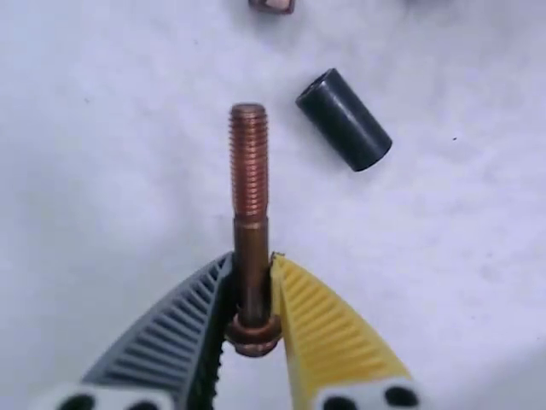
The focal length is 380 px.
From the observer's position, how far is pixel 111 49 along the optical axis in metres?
0.143

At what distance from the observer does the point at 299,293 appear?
109 mm

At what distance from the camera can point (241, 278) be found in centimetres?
11.5

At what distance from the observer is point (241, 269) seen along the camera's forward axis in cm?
11.4

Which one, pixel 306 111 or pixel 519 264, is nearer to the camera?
pixel 306 111

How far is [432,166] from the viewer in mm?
156

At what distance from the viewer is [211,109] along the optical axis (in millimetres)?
150

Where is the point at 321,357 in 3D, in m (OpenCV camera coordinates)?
(0.011, 0.035, 0.089)

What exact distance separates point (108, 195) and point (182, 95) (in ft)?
0.182

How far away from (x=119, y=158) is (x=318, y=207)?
8.6 cm

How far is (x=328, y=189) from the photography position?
16.2cm

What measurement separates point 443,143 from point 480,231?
0.144 ft

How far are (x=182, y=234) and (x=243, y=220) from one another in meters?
0.074

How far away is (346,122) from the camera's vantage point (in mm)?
134

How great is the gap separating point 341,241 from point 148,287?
95mm

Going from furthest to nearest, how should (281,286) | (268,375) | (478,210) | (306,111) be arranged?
(268,375), (478,210), (306,111), (281,286)

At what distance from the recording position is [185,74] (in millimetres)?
145

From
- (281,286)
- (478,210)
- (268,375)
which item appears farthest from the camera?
(268,375)

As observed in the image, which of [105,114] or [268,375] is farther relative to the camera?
[268,375]

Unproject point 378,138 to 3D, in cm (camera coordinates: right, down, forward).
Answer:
(3.7, -2.4, 13.8)

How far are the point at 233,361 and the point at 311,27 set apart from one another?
0.163 metres

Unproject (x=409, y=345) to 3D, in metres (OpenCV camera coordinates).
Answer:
(0.067, 0.070, 0.193)

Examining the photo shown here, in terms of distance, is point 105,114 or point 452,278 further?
point 452,278
